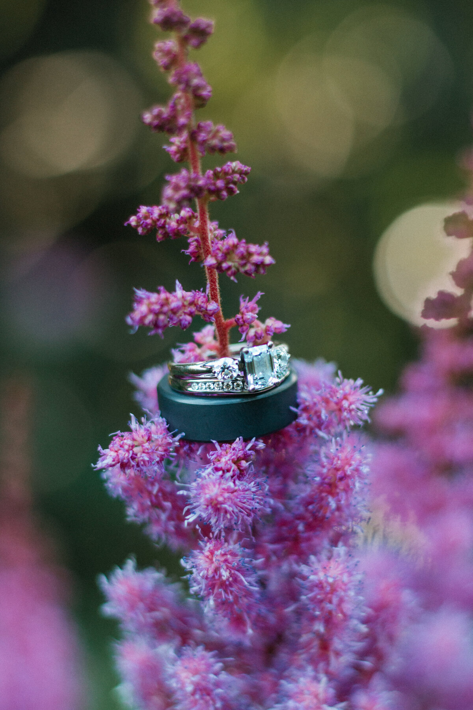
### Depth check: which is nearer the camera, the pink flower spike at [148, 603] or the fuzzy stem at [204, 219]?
fuzzy stem

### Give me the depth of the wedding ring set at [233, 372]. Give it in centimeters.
8.8

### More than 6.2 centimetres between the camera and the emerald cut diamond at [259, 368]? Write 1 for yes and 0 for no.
1

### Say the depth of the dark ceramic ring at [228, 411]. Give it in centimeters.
8.8

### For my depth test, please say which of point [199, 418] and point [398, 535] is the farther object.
point [398, 535]

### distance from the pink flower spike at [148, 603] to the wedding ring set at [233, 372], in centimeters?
5.2

